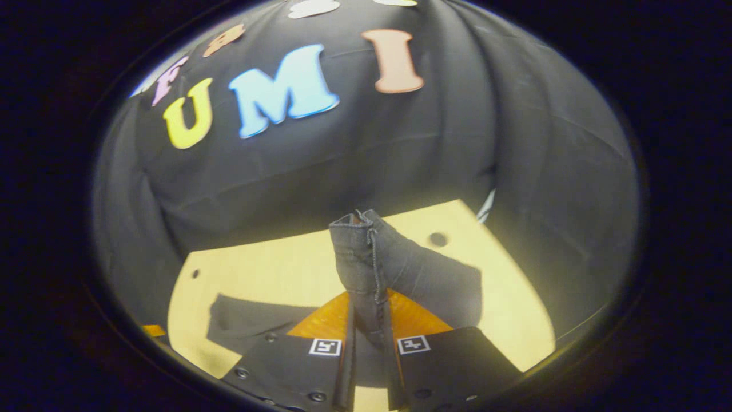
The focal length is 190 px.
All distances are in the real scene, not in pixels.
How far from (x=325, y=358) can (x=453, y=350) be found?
5.4 centimetres

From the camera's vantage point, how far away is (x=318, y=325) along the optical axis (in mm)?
87

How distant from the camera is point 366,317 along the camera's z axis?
112 millimetres

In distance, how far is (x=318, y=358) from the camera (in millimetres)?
57

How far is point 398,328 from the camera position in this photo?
8.3 cm

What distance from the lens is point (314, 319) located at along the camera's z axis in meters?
0.094

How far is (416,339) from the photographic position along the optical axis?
68mm

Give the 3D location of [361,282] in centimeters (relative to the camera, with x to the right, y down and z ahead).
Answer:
(0.0, 4.3, 11.9)

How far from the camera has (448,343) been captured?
0.060 meters

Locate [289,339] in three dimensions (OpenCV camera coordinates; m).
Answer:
(-0.034, 0.063, 0.069)

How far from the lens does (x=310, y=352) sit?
6.1cm

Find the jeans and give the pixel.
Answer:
[372,257]

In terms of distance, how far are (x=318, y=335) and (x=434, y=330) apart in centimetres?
5.9
